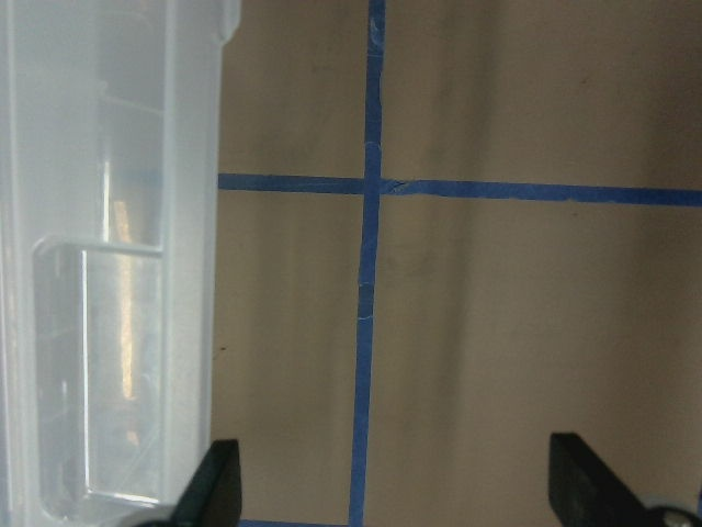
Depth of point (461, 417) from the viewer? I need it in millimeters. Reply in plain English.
It's roughly 339 mm from the lens.
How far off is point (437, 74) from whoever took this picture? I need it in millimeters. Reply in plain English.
Point (437, 74) sits about 303 mm away.
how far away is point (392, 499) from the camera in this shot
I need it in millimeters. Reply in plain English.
Maybe 350 mm.
